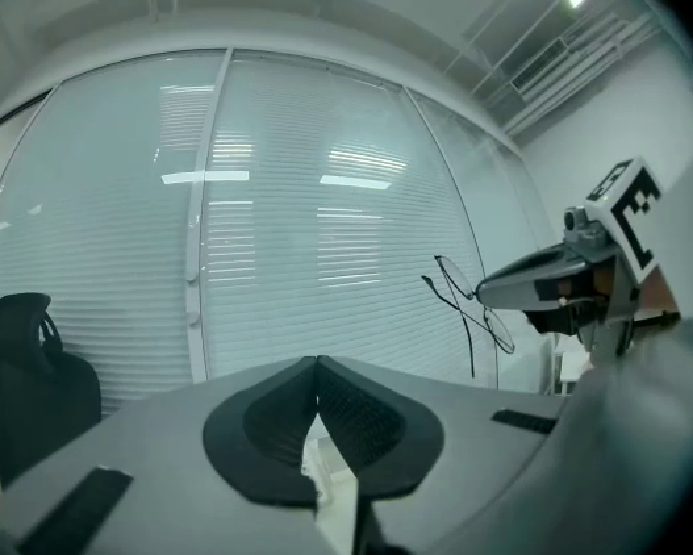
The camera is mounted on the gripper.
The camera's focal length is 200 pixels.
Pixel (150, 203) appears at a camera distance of 356 mm.
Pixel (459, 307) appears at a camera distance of 744 mm.
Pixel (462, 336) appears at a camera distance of 727 mm.
